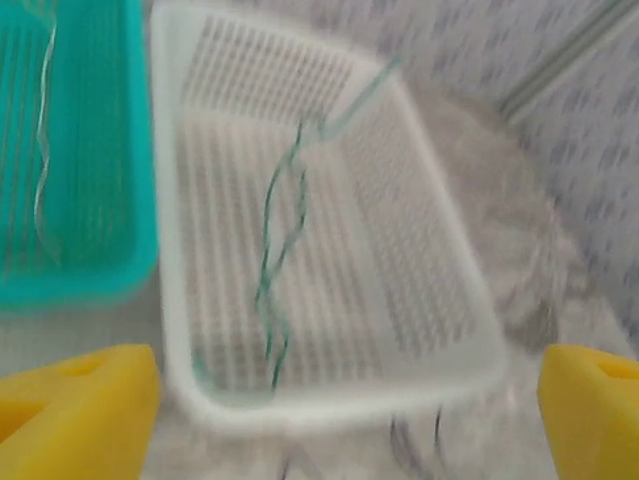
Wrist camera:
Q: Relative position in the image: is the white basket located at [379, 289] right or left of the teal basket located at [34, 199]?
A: right
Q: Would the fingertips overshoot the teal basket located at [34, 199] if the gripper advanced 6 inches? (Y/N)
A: N.
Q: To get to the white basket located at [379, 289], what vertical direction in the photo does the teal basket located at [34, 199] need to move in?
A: down
